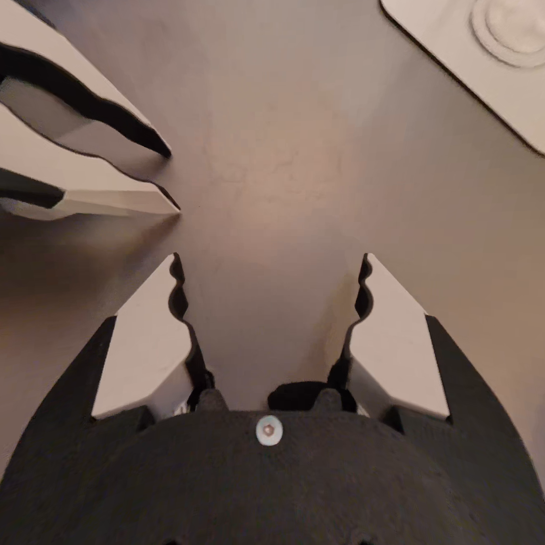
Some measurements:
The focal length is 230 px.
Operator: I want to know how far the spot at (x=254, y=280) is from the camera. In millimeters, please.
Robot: 152 millimeters.
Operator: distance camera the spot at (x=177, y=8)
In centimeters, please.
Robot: 18.5 centimeters.
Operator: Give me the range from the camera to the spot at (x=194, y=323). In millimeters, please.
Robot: 143 millimeters.
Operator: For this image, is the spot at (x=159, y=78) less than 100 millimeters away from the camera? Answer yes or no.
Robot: No.
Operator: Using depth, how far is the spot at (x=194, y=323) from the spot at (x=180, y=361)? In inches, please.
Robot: 3.1 inches.
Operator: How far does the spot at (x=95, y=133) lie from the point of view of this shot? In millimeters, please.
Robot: 158 millimeters.
